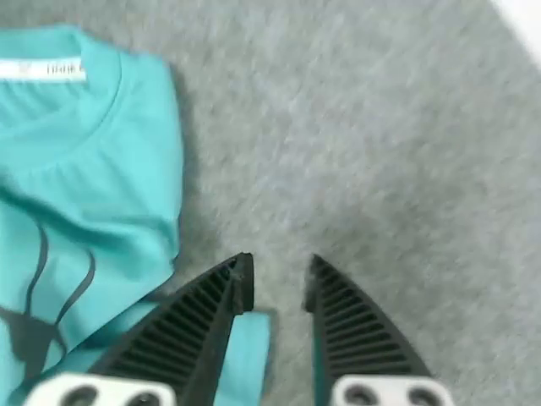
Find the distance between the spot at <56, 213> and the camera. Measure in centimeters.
It's about 19.4 centimeters away.
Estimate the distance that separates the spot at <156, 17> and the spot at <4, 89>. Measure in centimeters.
I'd say 8.4 centimeters.
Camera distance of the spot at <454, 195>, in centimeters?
The camera is 25.4 centimeters from the spot at <454, 195>.
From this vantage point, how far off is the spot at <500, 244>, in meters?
The camera is 0.265 meters from the spot at <500, 244>.
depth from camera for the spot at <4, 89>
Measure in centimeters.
Estimated at 18.9 centimeters.
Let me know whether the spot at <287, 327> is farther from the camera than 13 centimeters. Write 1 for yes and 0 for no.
1
